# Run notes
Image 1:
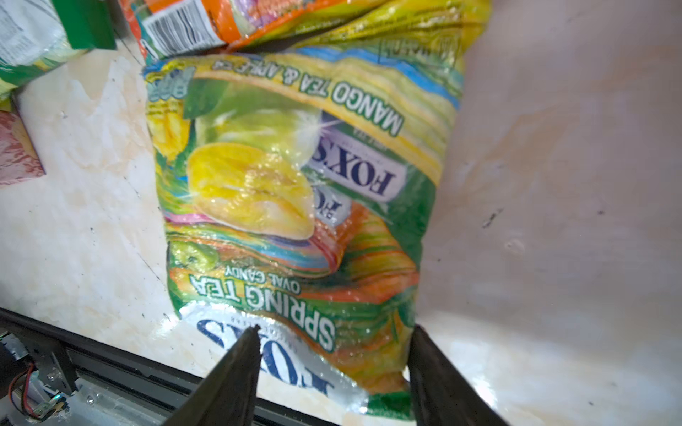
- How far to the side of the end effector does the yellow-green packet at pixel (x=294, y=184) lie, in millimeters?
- Left: 10 mm.
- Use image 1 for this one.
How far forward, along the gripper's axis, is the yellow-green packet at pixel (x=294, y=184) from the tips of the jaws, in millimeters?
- Around 7 mm.
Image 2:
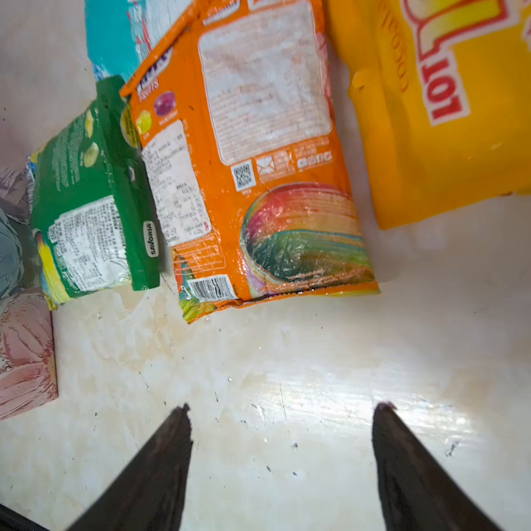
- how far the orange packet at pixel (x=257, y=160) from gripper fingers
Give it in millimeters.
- Around 104 mm.
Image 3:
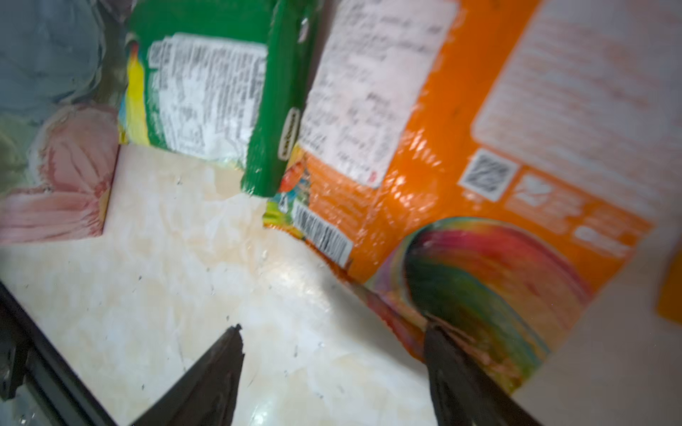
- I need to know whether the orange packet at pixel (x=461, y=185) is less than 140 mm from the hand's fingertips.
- Yes.
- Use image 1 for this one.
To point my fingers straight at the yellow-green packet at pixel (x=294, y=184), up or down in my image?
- Up.
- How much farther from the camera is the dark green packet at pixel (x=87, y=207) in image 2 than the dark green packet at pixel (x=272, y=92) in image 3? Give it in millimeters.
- 100 mm.
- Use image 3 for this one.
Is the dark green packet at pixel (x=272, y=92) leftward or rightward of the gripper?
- Left.
